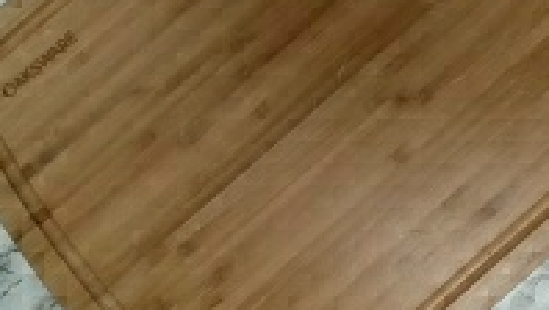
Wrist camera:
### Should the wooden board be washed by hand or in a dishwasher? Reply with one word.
Hand

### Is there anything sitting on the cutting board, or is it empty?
The cutting board is empty.

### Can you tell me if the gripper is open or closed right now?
Can't tell, no gripper is visible.

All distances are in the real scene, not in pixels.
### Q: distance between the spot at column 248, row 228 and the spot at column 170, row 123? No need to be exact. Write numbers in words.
Seven centimetres

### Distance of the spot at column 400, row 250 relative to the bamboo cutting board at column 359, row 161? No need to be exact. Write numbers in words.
Five centimetres

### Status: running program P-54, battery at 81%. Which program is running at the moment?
Program P-54

